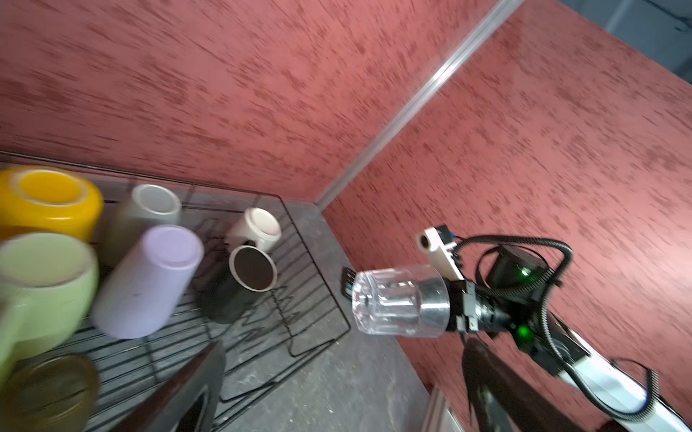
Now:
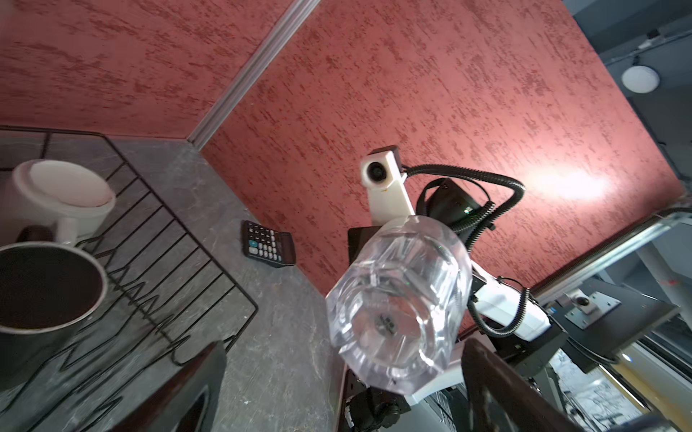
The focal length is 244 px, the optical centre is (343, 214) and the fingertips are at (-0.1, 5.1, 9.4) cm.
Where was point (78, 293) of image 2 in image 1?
[264, 276]
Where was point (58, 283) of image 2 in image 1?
[258, 269]
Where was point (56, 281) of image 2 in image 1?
[257, 268]
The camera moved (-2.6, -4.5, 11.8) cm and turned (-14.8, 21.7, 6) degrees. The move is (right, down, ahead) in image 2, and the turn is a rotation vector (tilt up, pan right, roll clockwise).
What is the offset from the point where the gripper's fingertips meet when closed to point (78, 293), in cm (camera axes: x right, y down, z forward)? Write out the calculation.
In image 1: (264, 276)
Lens distortion: small
Corrected for the turn = (264, 276) rotated by (14.8, -21.7, -6) degrees = (153, 232)
Parallax in x = 153 - 78 = 75 px
Pixels from centre = 153 - 343 = -190 px
Depth = (focal length × move right - pixels from centre × move ahead) / parallax = (244 × (-2.6) - (-190) × 11.8) / 75 = (-634.4 - (-2242)) / 75 = 1607.6 / 75 = 21.4 cm
Right of the camera ≈ -23.3 cm
Down from the camera ≈ 6.6 cm
From the fingertips = (right, down, depth) - fingertips = (-23.3, 6.6, 21.4) - (-0.1, 5.1, 9.4) = (-23.2, 1.5, 12.0) cm
Would closing now pinch that exact spot? no
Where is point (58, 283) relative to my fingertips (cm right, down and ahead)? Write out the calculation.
In image 1: (258, 269)
Lens distortion: small
Corrected for the turn = (258, 269) rotated by (14.8, -21.7, -6) degrees = (142, 225)
Parallax in x = 142 - 58 = 84 px
Pixels from centre = 142 - 343 = -201 px
Depth = (focal length × move right - pixels from centre × move ahead) / parallax = (244 × (-2.6) - (-201) × 11.8) / 84 = (-634.4 - (-2371.8)) / 84 = 1737.4 / 84 = 20.7 cm
Right of the camera ≈ -24.2 cm
Down from the camera ≈ 5.5 cm
From the fingertips = (right, down, depth) - fingertips = (-24.2, 5.5, 20.7) - (-0.1, 5.1, 9.4) = (-24.1, 0.4, 11.3) cm
Would closing now pinch that exact spot? no
